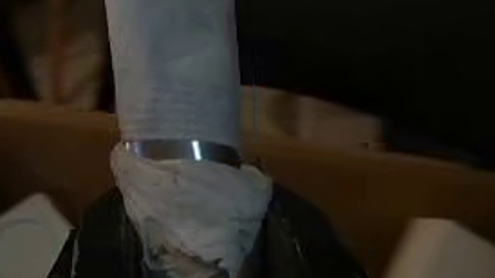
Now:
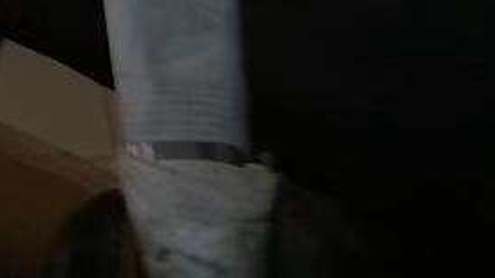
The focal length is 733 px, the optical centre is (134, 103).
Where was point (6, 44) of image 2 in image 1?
hidden
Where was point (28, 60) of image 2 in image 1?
hidden
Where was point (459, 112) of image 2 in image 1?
out of view
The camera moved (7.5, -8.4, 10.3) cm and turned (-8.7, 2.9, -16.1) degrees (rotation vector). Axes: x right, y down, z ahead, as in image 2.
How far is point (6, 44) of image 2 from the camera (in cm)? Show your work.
Match in image 1: hidden, so can't triangulate
Depth by eye ~ 54.1 cm
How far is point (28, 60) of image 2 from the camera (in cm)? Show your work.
Match in image 1: hidden, so can't triangulate
Depth by eye ~ 53.8 cm
